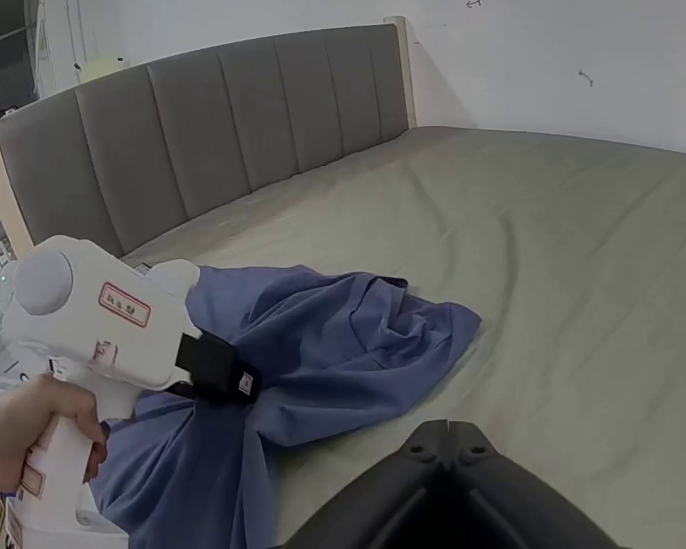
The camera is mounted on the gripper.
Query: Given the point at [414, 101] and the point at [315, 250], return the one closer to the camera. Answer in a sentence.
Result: The point at [315, 250] is nearer the lens.
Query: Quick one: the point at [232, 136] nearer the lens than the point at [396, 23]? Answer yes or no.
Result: Yes
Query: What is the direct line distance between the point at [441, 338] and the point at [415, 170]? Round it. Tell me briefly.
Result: Roughly 0.55 m in a straight line.
